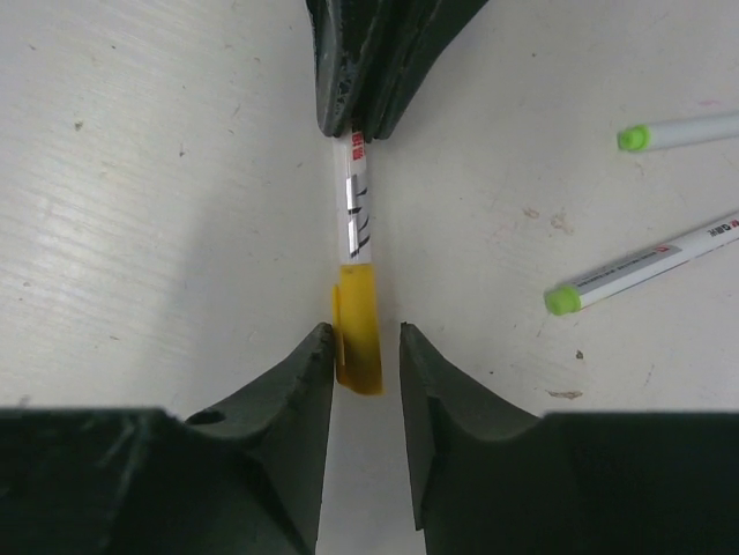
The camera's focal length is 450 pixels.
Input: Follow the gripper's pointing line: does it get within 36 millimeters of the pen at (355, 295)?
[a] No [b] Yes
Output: b
